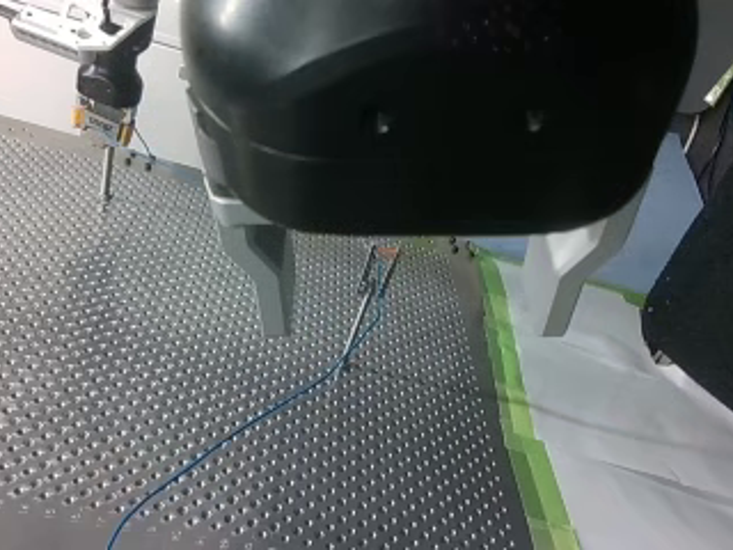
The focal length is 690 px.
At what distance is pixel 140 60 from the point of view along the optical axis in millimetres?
1464

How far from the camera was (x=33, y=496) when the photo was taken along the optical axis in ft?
1.813

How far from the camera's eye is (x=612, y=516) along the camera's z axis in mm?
746

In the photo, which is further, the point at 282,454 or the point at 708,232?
the point at 708,232

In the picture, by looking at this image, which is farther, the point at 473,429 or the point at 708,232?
the point at 708,232

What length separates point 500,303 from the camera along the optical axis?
3.432 ft

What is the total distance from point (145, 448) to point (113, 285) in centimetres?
24.6

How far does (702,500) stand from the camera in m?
0.819

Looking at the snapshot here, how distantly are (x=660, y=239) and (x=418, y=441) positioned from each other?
84.3 centimetres

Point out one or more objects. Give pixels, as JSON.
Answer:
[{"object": "clip post", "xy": [369, 285]}]

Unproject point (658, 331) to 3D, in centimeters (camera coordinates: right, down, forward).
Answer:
(46.4, 9.0, 111.4)

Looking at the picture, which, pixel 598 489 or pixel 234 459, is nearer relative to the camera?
pixel 234 459

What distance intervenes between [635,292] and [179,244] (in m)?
0.800

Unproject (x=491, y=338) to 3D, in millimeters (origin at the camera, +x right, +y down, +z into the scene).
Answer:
(172, 87, 958)

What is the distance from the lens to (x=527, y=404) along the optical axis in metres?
0.861

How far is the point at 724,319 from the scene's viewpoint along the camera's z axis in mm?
1026

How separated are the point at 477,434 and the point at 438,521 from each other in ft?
0.475

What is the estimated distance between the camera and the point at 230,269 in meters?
0.903
